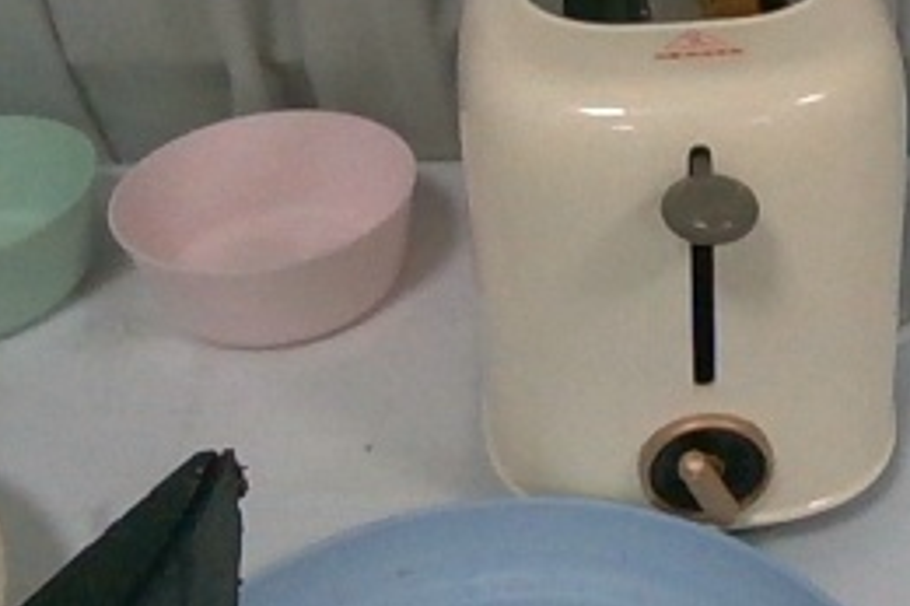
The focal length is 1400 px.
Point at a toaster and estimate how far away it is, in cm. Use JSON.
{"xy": [684, 180], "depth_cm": 36.1}
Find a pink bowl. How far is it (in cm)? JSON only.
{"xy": [264, 225], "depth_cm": 58.9}
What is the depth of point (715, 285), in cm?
38.4
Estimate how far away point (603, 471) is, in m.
0.414
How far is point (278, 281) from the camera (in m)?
0.503
